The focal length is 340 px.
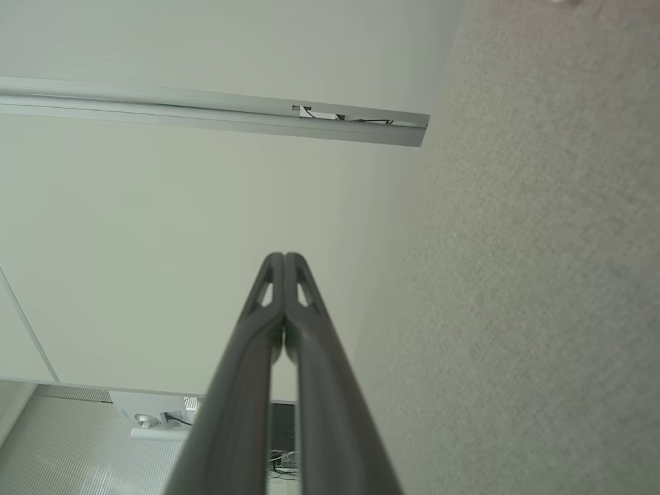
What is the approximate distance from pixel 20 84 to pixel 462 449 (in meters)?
0.850

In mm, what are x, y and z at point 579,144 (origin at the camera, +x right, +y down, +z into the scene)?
(117, -49, 170)

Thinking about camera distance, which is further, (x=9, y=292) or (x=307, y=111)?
(x=9, y=292)

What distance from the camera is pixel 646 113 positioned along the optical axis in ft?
0.462

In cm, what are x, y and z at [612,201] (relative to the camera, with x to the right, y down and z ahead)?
(11.8, -1.9, 15.2)

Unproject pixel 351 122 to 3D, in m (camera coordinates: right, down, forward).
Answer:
(0.040, -0.243, 0.657)

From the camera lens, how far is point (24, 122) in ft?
1.899

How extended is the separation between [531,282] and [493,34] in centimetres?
18.5

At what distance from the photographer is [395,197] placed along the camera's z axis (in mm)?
756

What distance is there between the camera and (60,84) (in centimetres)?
54.8

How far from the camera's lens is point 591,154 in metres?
0.163

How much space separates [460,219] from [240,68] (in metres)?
0.491

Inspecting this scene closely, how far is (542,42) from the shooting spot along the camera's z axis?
0.200m

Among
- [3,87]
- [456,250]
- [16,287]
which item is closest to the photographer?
[456,250]

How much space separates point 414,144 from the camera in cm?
69.1

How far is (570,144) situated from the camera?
6.91 inches

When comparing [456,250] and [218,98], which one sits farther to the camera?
[218,98]

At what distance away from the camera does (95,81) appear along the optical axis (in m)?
0.552

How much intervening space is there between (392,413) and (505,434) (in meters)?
0.180

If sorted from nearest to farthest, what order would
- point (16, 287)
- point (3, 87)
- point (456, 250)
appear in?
point (456, 250) → point (3, 87) → point (16, 287)

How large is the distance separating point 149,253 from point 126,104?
1.173ft

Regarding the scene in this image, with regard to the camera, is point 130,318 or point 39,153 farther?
point 130,318

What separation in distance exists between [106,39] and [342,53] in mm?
403
